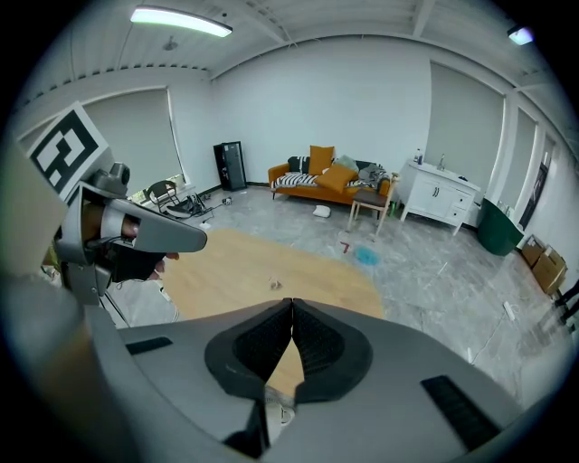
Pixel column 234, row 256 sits 606 millimeters from the camera.
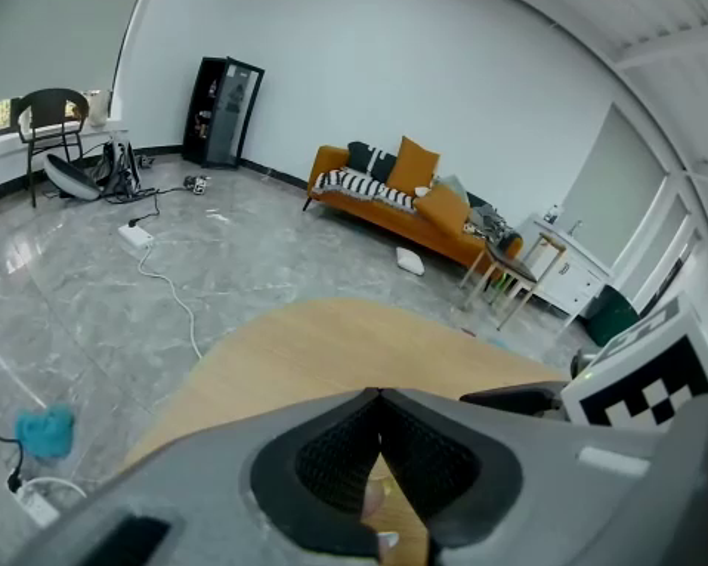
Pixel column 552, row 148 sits 1456 millimeters from the camera.
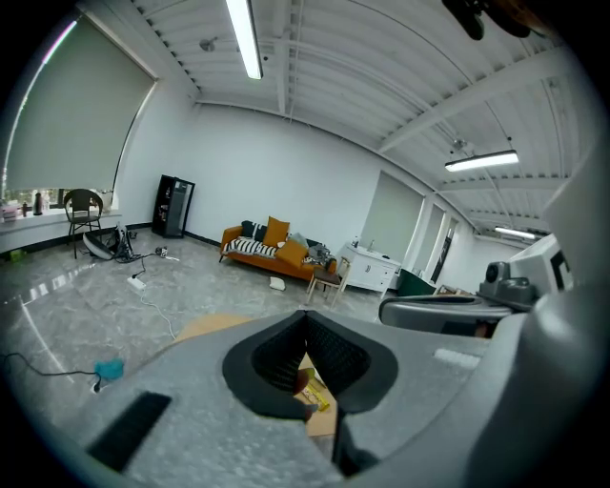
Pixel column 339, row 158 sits 2451 millimeters from the camera.
